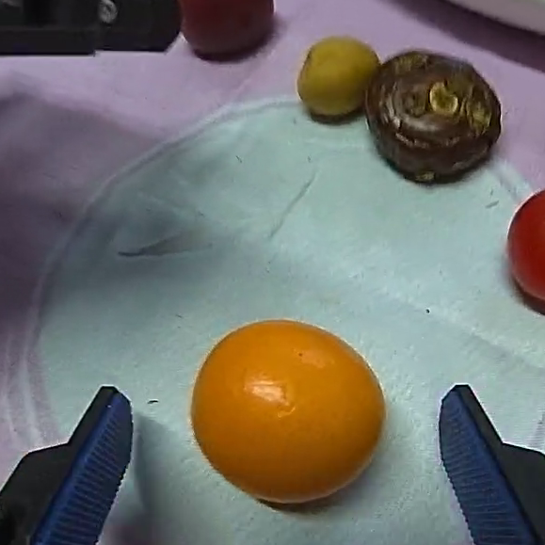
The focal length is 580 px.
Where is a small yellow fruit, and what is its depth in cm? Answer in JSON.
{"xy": [337, 76], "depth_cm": 17.8}
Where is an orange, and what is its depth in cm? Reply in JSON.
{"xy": [286, 408], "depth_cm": 10.2}
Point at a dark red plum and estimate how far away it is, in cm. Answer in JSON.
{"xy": [226, 5], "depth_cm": 20.1}
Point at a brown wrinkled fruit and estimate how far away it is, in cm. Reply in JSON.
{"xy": [434, 116], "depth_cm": 16.4}
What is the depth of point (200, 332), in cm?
14.8
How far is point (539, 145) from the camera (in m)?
0.180
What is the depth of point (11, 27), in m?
0.082
